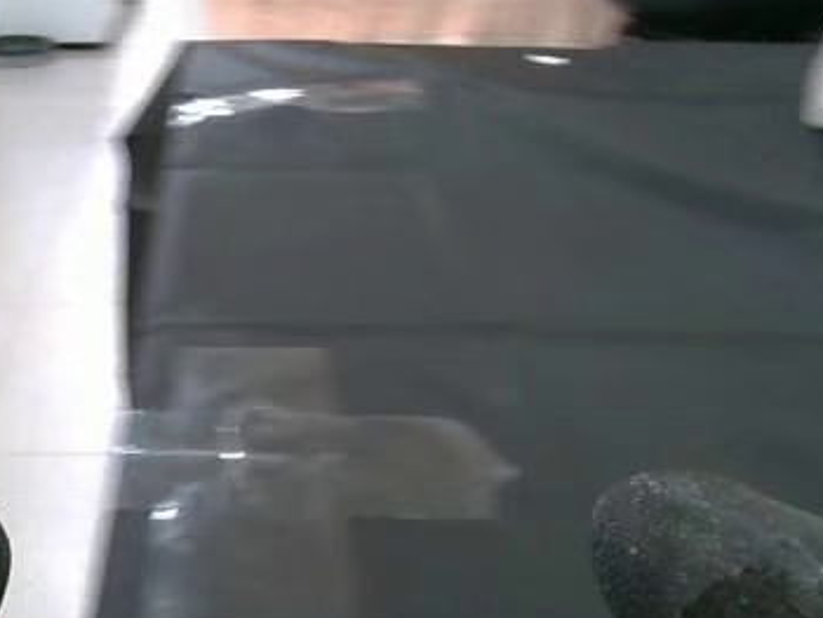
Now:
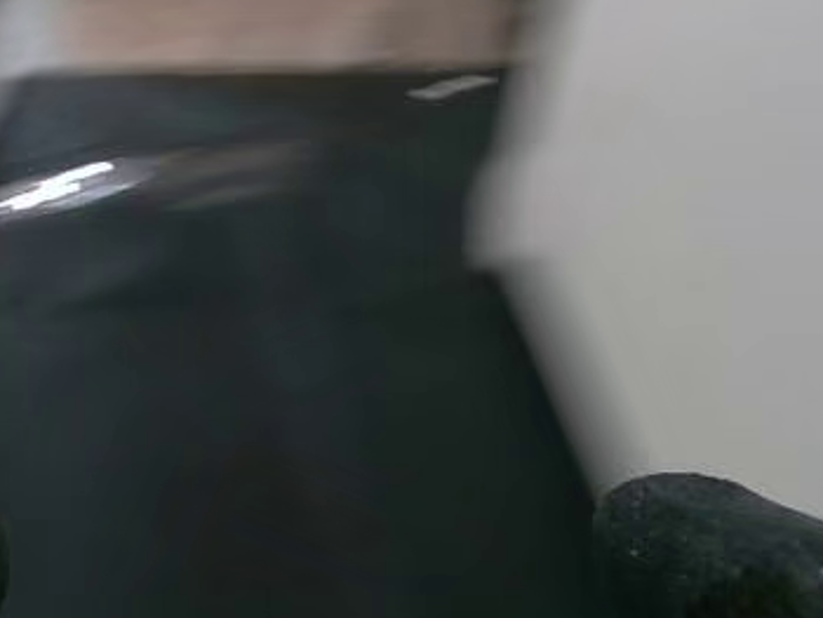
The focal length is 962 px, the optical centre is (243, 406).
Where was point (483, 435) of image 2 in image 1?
[563, 237]
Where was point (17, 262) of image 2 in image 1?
[203, 133]
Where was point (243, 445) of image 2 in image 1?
[381, 232]
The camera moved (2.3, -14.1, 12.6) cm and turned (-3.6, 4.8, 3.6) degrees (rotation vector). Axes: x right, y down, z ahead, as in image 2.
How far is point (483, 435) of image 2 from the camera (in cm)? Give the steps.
Same point in image 1: (563, 237)
Lens distortion: small
Corrected for the turn = (563, 237) rotated by (3.6, -4.8, -3.6) degrees = (467, 161)
Shift in y = 161 - 435 = -274 px
Pixels from centre = 161 - 406 = -245 px
Depth = (focal length * move down - pixels from centre * move ahead) / shift = (962 * (-14.1) - (-245) * 12.6) / (-274) = (-13564.2 - (-3087)) / (-274) = -10477.2 / (-274) = 38.2 cm
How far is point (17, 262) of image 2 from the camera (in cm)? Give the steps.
Same point in image 1: (203, 133)
Lens distortion: small
Corrected for the turn = (203, 133) rotated by (3.6, -4.8, -3.6) degrees = (101, 70)
Shift in y = 70 - 262 = -192 px
Pixels from centre = 70 - 406 = -336 px
Depth = (focal length * move down - pixels from centre * move ahead) / shift = (962 * (-14.1) - (-336) * 12.6) / (-192) = (-13564.2 - (-4233.6)) / (-192) = -9330.6 / (-192) = 48.6 cm
